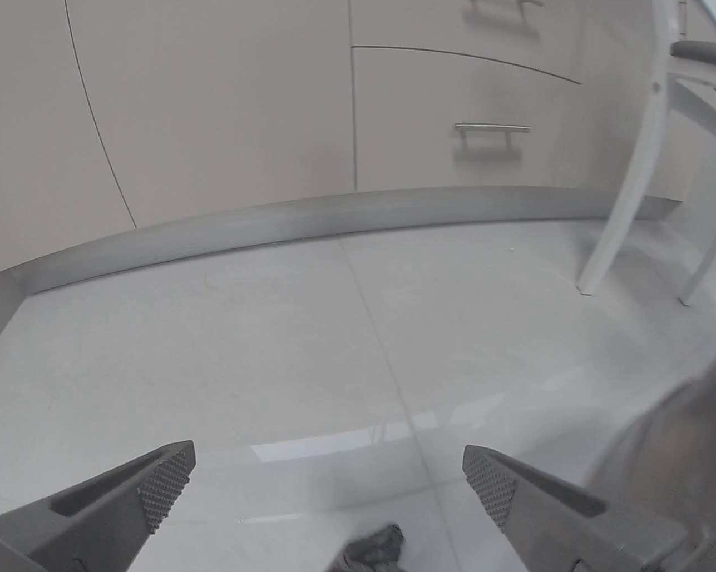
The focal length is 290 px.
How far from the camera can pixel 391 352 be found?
1.182 feet

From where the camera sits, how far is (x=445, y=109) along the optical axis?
417mm

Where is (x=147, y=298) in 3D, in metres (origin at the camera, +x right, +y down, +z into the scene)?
(-0.371, 0.018, 0.427)

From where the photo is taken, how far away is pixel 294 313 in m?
0.409

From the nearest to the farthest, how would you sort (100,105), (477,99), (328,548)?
(328,548) < (100,105) < (477,99)

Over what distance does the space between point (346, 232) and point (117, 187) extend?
1.396ft

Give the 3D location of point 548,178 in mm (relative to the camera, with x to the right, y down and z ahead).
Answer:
(409, -230, 543)

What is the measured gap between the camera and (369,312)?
41.4cm

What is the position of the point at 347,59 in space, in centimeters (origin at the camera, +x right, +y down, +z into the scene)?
(-0.6, -31.4, 34.1)

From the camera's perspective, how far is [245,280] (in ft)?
1.530

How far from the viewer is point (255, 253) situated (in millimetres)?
532

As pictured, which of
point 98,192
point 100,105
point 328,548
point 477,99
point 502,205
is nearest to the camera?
point 328,548

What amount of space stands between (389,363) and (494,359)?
0.457ft

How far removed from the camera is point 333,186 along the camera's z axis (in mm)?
457

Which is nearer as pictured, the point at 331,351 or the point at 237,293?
the point at 331,351

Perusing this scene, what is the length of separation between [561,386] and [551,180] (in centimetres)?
44.7

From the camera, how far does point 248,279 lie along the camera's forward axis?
1.547ft

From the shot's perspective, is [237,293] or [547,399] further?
[237,293]

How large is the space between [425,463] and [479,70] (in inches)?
21.57

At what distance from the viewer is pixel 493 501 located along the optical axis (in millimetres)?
71

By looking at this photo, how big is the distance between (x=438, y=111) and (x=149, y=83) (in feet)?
1.390

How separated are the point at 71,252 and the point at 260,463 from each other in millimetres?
571

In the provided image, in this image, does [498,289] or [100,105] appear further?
[498,289]
